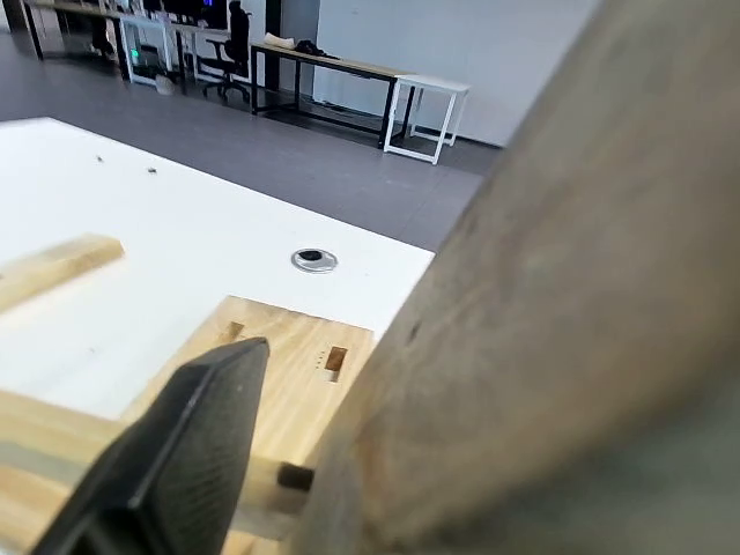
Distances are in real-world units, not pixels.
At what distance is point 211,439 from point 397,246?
401mm

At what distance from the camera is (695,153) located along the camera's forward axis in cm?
4.7

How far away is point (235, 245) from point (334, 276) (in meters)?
0.12

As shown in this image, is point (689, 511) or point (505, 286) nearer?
point (689, 511)

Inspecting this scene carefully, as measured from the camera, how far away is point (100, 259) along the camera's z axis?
0.32m

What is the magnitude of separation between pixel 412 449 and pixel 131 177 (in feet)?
1.81

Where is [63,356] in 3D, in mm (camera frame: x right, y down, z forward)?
(-209, 36, 241)

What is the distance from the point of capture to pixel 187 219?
0.41 metres

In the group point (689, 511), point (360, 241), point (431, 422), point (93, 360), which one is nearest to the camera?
point (689, 511)

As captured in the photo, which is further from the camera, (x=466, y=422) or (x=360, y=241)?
(x=360, y=241)

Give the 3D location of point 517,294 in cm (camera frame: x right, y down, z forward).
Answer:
(2.8, -0.2, 6.6)

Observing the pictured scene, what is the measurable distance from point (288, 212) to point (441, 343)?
1.444 ft

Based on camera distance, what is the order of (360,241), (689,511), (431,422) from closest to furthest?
(689,511) → (431,422) → (360,241)

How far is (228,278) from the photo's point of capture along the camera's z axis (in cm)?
34.1

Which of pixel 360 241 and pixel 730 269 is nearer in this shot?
pixel 730 269

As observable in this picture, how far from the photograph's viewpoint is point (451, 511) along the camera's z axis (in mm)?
57

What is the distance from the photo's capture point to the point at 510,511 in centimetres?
5.1

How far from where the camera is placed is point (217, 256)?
0.37 meters

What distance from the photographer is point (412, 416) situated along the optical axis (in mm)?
67

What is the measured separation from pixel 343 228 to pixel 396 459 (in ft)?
1.35

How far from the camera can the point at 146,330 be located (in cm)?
26.9

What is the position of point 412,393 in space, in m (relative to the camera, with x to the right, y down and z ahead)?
(0.009, 0.018, 0.069)
